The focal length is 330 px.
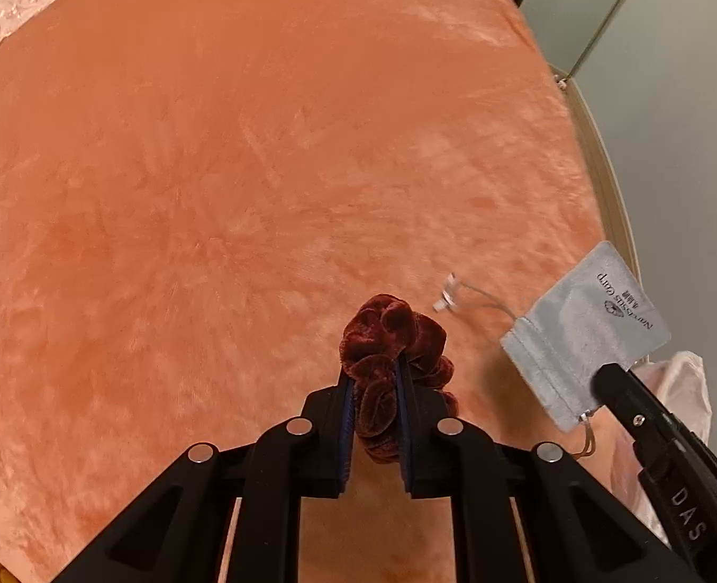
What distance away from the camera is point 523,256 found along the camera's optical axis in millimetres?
257

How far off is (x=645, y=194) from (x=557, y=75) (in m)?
1.013

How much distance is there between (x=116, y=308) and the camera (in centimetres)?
18.4

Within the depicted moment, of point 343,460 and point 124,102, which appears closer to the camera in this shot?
point 343,460

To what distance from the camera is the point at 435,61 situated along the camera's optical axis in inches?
13.01

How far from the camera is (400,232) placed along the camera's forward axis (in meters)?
0.242

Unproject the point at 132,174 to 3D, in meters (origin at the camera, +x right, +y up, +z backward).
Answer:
(-0.195, 0.097, -0.216)

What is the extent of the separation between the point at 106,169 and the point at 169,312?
0.525 ft

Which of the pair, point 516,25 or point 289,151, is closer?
point 289,151

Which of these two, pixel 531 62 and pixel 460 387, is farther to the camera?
pixel 531 62

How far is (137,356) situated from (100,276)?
0.070 metres

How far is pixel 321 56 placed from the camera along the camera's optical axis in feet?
0.975

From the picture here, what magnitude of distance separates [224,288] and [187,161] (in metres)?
0.121

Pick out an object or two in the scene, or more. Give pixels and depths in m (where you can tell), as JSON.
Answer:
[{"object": "orange plush blanket", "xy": [214, 173], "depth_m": 0.230}, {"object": "dark red velvet scrunchie", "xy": [394, 337], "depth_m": 0.115}, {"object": "small clear toggle", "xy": [446, 298]}]

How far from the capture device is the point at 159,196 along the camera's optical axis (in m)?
0.215

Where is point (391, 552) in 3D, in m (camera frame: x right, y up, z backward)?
(0.019, -0.178, -0.168)

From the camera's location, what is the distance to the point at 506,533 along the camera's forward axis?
4.2 centimetres

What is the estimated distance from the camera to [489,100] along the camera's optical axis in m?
0.323
